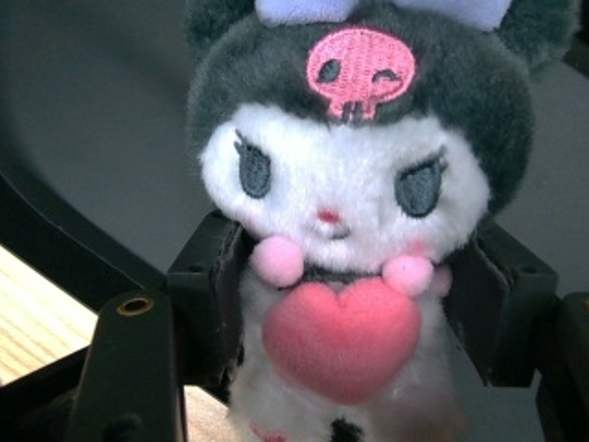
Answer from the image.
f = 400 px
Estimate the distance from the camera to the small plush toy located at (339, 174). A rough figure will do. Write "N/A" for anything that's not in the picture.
7 cm
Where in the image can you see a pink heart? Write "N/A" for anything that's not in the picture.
(341, 336)
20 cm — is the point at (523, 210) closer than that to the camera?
Yep
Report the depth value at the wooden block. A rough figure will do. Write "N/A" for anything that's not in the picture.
N/A
